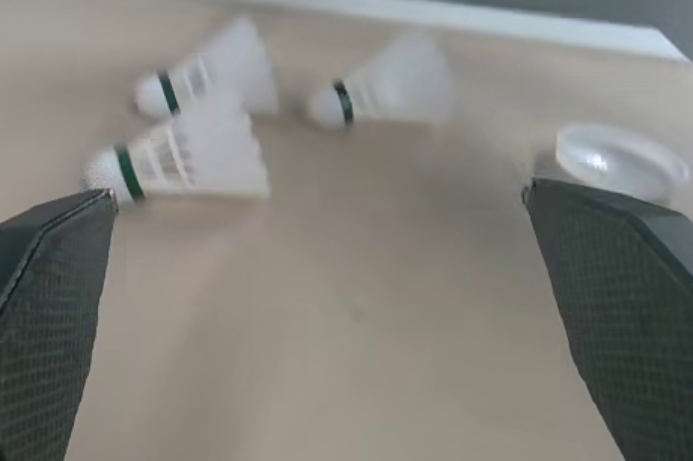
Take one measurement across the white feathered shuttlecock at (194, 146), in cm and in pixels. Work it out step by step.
Actual size ≈ 6.9 cm
Edge pixels: (109, 149), (258, 144)
Size in the image = √((258 − 109)² + (149 − 144)²) = 149 px
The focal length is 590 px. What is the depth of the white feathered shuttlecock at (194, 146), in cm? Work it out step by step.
Depth = focal length × actual size ÷ size in the image = 590 × 6.9 ÷ 149 = 27.3 cm
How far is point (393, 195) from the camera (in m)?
0.296
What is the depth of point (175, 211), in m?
0.275
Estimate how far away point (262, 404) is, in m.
0.187
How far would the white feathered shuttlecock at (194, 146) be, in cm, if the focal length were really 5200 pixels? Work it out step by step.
Depth = focal length × actual size ÷ size in the image = 5200 × 6.9 ÷ 149 = 240.8 cm
